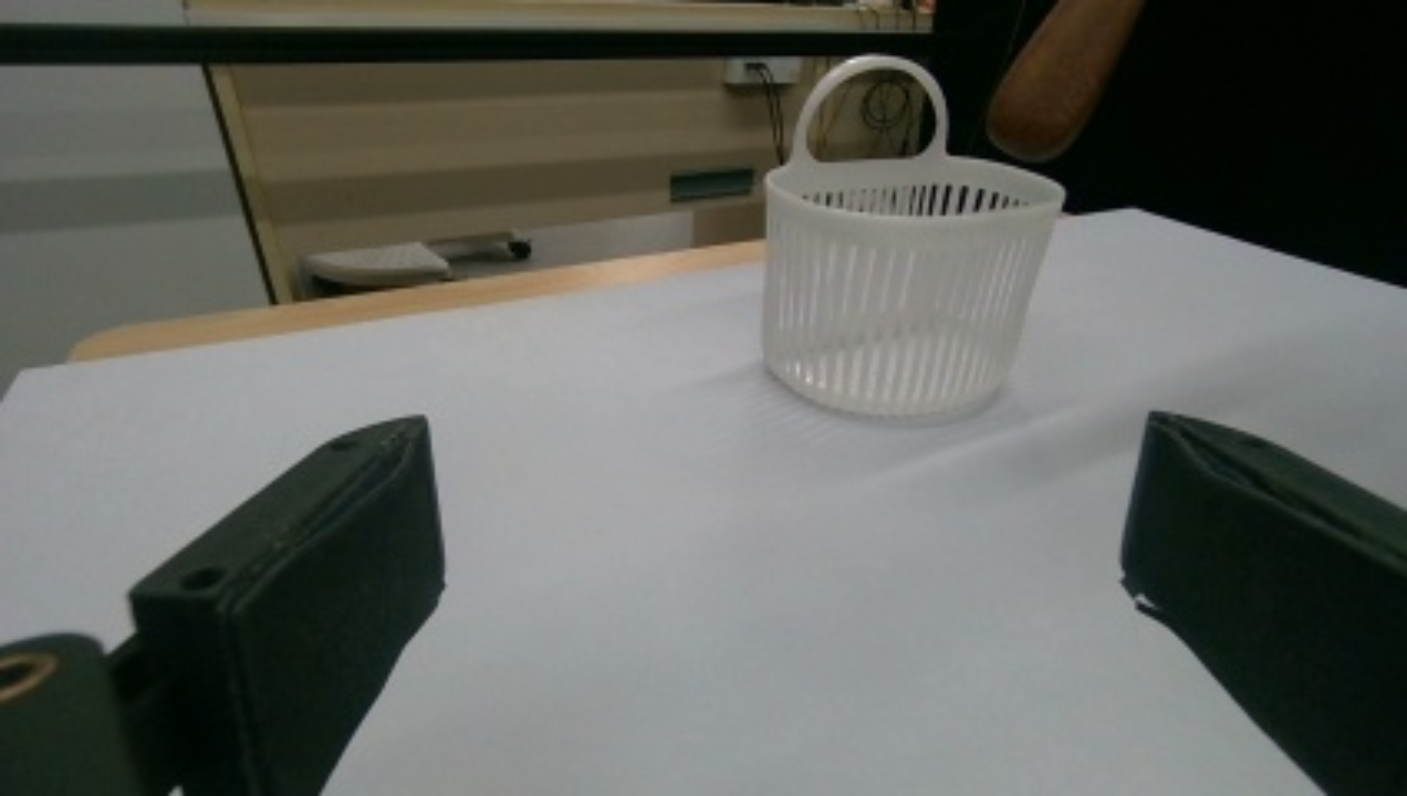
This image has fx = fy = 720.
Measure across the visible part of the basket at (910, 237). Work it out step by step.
Real size ≈ 11.6 cm
Opposite edges: (767, 202), (1030, 284)
Size in the image = √((1030 - 767)² + (284 - 202)²) = 275 px
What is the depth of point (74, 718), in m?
0.049
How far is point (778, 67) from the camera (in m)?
1.496
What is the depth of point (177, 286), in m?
1.170
